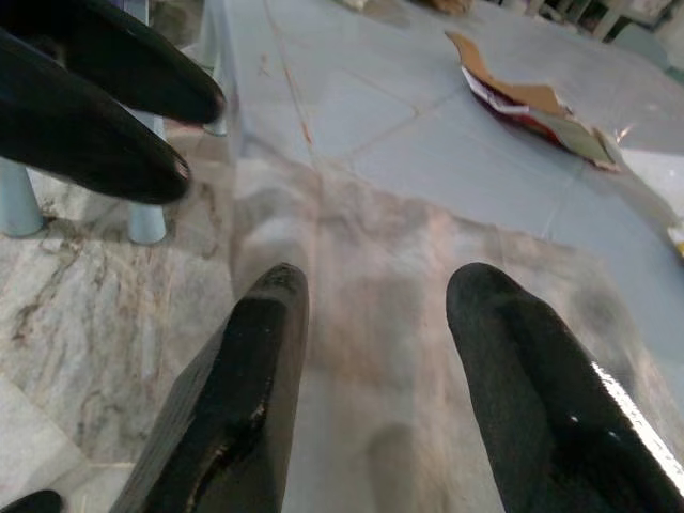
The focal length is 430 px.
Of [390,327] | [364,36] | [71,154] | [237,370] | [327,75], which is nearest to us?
[237,370]

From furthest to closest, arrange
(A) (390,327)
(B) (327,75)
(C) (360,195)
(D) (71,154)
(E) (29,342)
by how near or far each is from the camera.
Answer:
(E) (29,342), (B) (327,75), (C) (360,195), (A) (390,327), (D) (71,154)

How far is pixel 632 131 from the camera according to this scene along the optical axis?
438mm

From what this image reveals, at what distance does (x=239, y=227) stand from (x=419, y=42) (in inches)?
12.07

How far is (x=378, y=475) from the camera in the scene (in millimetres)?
115

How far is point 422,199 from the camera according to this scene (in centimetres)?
22.6

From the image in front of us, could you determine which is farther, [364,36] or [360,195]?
[364,36]

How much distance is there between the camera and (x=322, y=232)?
0.597ft

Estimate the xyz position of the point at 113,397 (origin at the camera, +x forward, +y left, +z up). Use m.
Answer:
(0.811, 0.423, -0.268)

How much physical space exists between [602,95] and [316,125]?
0.423m

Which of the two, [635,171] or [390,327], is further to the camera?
[635,171]

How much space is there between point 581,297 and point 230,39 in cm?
25.5

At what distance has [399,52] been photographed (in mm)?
360

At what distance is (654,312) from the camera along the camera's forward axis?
22.9cm

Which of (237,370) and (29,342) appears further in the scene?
(29,342)

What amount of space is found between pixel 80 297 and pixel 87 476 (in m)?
0.360

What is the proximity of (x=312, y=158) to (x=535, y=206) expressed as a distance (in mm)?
142

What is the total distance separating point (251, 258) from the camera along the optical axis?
0.170m

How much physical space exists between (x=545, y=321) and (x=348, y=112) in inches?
8.48

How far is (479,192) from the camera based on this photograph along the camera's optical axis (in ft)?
0.821

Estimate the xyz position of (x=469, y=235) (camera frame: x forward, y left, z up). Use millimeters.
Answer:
(217, -65, 9)

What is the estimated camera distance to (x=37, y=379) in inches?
31.22

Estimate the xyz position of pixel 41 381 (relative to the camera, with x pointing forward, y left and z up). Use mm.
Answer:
(793, 547, -233)
